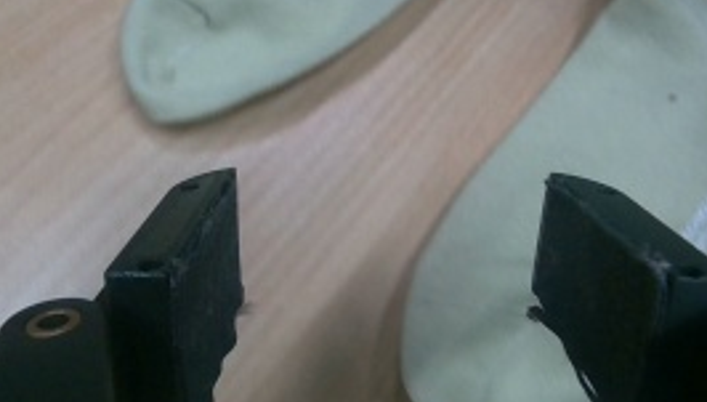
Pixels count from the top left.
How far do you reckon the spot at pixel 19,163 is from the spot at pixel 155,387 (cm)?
The spot at pixel 155,387 lies at a distance from the spot at pixel 19,163 of about 10.4 centimeters.

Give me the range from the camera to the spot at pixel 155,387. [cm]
Looking through the camera, the spot at pixel 155,387 is about 7.4 centimeters away.

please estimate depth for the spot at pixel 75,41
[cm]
The depth of the spot at pixel 75,41 is 16.5 centimeters.

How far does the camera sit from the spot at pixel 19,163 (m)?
The spot at pixel 19,163 is at a depth of 0.149 meters.

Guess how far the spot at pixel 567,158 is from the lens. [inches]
The distance from the camera to the spot at pixel 567,158 is 6.7 inches.

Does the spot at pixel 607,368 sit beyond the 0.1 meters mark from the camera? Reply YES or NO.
NO.

